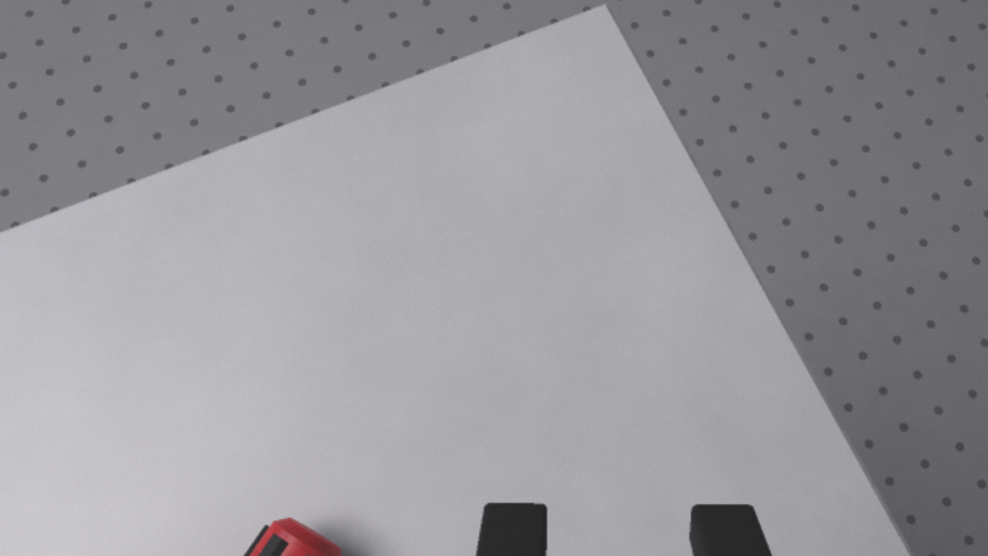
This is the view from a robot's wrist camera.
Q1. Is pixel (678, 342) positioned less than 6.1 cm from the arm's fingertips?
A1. No

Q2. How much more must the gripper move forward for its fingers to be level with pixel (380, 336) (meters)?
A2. Pixel (380, 336): 0.132 m.

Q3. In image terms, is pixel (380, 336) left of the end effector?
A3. Yes

